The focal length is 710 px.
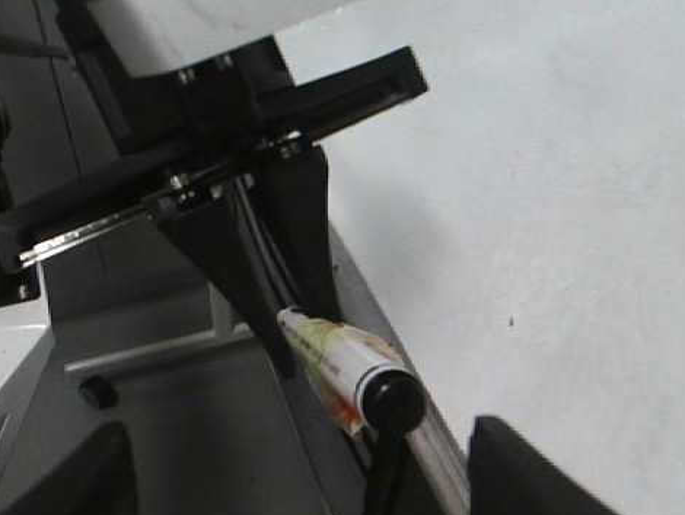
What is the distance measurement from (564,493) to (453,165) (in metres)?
0.29

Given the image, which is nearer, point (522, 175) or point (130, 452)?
point (130, 452)

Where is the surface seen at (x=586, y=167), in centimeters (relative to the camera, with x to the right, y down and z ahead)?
(10.5, -3.9, 31.6)

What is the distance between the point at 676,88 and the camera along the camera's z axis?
0.993 ft

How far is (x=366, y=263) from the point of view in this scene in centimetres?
37.6

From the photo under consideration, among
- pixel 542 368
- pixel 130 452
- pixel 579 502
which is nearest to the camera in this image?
pixel 579 502

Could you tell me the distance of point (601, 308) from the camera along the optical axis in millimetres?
290

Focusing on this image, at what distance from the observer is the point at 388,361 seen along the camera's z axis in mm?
191

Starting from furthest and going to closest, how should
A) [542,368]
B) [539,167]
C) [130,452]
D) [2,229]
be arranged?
[539,167], [542,368], [2,229], [130,452]

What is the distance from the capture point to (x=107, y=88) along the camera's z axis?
20.7cm

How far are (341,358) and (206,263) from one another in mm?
53

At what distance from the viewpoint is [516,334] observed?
0.31m

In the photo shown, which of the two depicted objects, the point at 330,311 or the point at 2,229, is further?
the point at 330,311

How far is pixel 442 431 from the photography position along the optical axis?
30.8 centimetres

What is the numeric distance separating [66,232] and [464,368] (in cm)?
18.0

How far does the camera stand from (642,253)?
28.7 centimetres

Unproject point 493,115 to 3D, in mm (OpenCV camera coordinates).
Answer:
(74, -70, 361)

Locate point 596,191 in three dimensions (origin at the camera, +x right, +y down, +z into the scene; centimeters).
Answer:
(10.6, -2.7, 30.7)

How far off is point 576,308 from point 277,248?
129 mm

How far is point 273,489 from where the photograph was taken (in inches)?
47.35

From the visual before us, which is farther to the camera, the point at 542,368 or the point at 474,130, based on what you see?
the point at 474,130

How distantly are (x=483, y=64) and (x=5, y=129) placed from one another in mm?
265
